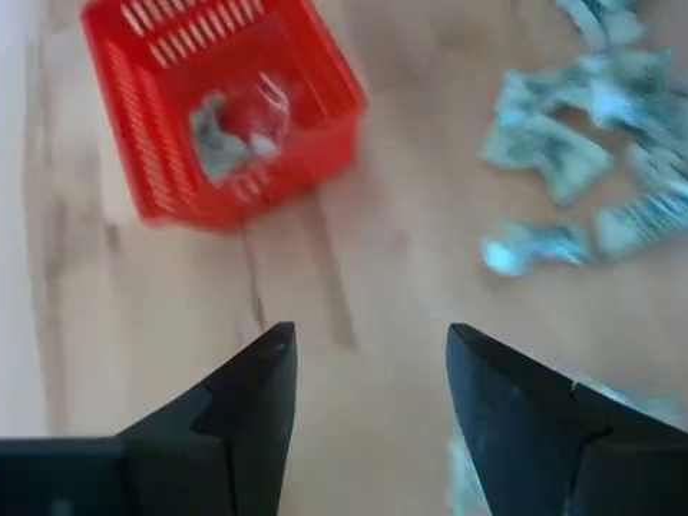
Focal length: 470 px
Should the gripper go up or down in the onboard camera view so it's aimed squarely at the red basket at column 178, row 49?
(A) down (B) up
B
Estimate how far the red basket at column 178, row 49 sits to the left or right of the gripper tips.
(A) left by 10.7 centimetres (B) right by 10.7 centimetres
A
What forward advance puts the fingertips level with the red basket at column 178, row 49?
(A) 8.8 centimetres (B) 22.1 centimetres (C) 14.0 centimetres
B
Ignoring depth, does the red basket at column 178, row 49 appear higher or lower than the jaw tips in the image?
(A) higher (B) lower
A
